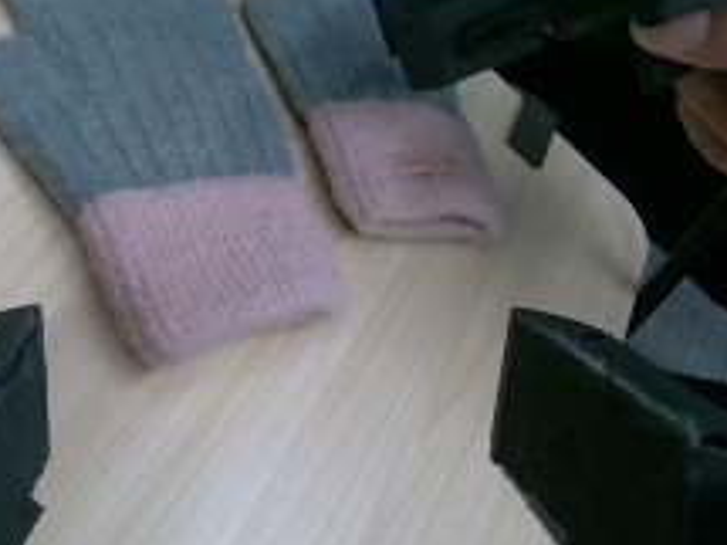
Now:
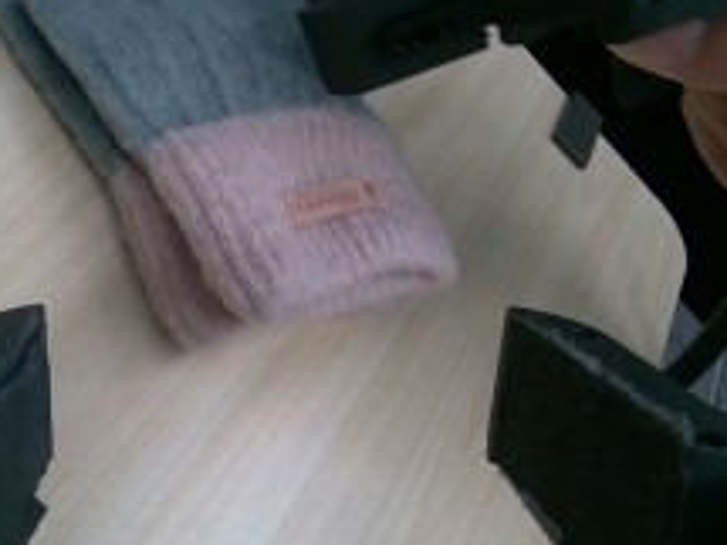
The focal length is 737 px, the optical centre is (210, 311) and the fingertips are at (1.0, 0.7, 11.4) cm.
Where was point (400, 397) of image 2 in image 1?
[360, 396]
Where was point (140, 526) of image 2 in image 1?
[116, 526]
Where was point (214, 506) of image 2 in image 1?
[184, 504]
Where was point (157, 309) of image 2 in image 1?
[123, 333]
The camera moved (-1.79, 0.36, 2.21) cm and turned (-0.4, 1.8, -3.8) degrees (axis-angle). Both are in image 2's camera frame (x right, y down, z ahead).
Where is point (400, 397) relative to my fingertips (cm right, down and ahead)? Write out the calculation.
Same point in image 1: (360, 396)
Lens distortion: small
Without the rotation = (360, 396) rotated by (0.4, -1.8, 3.8) degrees = (330, 399)
Shift in x = 330 - 400 = -70 px
Pixels from centre = 330 - 210 = 120 px
Depth = (focal length * move right - pixels from centre * move ahead) / shift = (737 * (-1.79) - 120 * 2.21) / (-70) = (-1319.23 - 265.2) / (-70) = -1584.43 / (-70) = 22.6 cm
Right of the camera = (x - centre x) * depth / focal length = (400 - 210) * 22.6 / 737 = 5.8 cm
Down from the camera = (y - centre y) * depth / focal length = (397 - 311) * 22.6 / 737 = 2.6 cm
From the fingertips = (right, down, depth) - fingertips = (5.8, 2.6, 22.6) - (1.0, 0.7, 11.4) = (4.8, 1.9, 11.2) cm
Between the fingers? no
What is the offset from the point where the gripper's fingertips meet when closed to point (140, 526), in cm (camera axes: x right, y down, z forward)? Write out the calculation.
Same point in image 1: (116, 526)
Lens distortion: small
Without the rotation = (116, 526) rotated by (0.4, -1.8, 3.8) degrees = (79, 514)
Shift in x = 79 - 140 = -61 px
Pixels from centre = 79 - 210 = -131 px
Depth = (focal length * move right - pixels from centre * move ahead) / shift = (737 * (-1.79) - (-131) * 2.21) / (-61) = (-1319.23 - (-289.51)) / (-61) = -1029.72 / (-61) = 16.9 cm
Right of the camera = (x - centre x) * depth / focal length = (140 - 210) * 16.9 / 737 = -1.6 cm
Down from the camera = (y - centre y) * depth / focal length = (526 - 311) * 16.9 / 737 = 4.9 cm
From the fingertips = (right, down, depth) - fingertips = (-1.6, 4.9, 16.9) - (1.0, 0.7, 11.4) = (-2.6, 4.2, 5.5) cm
Between the fingers? no
